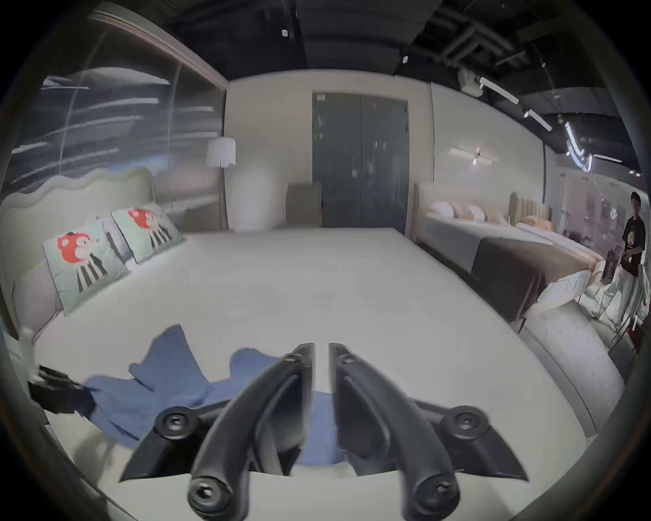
Of the spot at column 238, row 389 and the spot at column 251, row 362, the one farther from the camera is the spot at column 251, row 362.
The spot at column 342, row 195 appears at a camera distance of 2.68 metres.
The spot at column 360, row 133 is at a depth of 2.35 metres.
The offset in depth of the spot at column 286, row 113 relative to the spot at column 480, row 226 is 0.44 metres.
The photo places the spot at column 193, row 297 at a depth of 0.47 metres.
